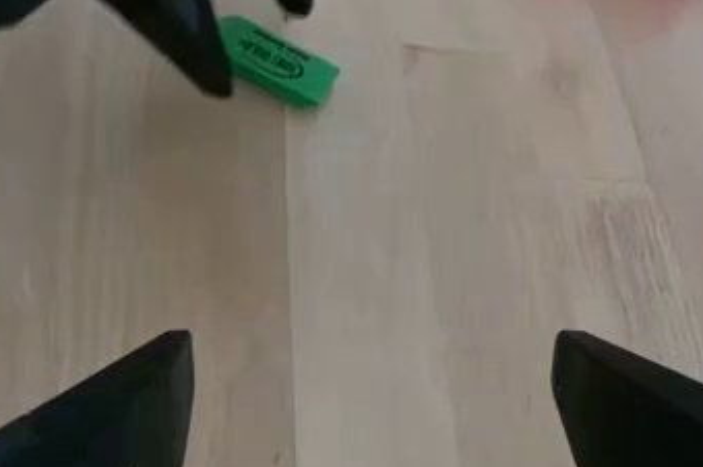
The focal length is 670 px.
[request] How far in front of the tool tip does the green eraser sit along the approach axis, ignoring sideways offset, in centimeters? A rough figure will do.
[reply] The forward distance from the fingertips along the tool axis to the green eraser is 14 cm.
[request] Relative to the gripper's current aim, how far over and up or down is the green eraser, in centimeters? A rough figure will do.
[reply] The horizontal and vertical correction to target the green eraser is 2 cm left and 3 cm up.
